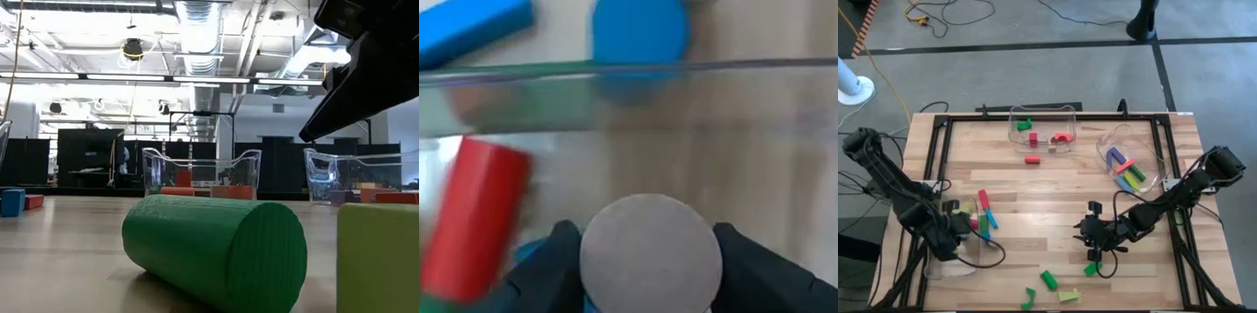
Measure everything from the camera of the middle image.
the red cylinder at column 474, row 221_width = 2.7 centimeters
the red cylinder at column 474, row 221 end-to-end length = 5.8 centimeters
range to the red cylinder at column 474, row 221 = 15.3 centimeters
